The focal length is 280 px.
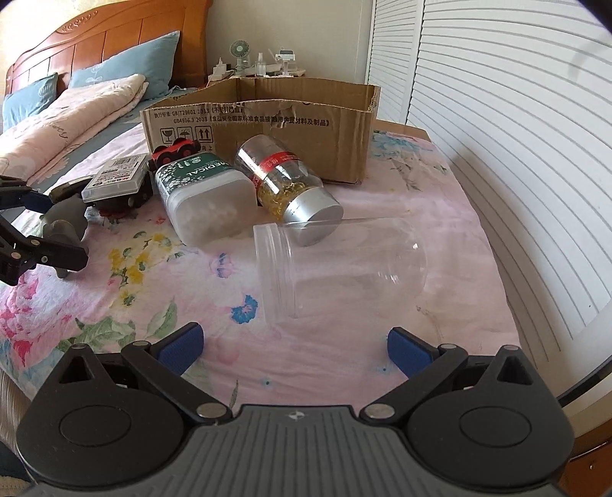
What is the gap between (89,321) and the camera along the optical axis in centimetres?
14.9

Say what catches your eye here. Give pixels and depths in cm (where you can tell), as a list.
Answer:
- clear empty jar (340, 263)
- folded quilt (69, 118)
- silver cap (313, 209): 18.1 cm

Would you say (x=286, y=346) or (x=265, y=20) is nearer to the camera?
(x=286, y=346)

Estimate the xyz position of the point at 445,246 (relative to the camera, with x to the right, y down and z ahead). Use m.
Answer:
(0.118, -0.012, 0.203)

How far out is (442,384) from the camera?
0.216ft

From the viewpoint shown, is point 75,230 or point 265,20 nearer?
point 75,230

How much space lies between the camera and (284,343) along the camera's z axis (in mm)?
149

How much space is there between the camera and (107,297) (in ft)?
0.545

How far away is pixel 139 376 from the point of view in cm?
6.8

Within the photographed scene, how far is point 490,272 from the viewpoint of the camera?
0.189m

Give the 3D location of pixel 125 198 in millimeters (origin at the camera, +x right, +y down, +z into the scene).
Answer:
(-156, -58, 222)

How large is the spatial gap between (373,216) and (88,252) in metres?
0.246

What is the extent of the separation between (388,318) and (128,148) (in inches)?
17.19

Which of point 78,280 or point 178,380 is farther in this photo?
point 78,280

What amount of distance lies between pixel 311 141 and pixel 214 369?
0.205 m

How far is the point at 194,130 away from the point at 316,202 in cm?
17.3

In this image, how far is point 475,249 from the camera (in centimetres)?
20.4

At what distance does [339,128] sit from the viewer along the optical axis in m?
0.228
